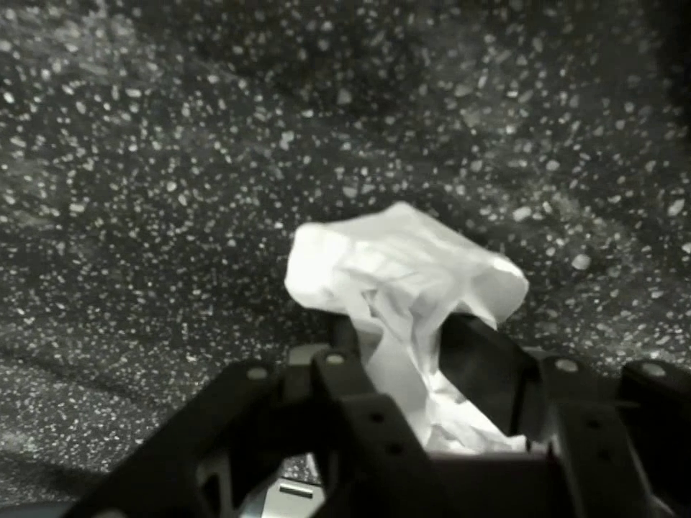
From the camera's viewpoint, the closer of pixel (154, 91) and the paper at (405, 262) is pixel (154, 91).
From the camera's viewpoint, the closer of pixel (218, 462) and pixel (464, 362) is pixel (218, 462).
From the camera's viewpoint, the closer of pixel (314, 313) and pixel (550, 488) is pixel (550, 488).
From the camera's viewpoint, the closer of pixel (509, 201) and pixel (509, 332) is pixel (509, 201).
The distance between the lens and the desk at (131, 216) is 15.6 cm.
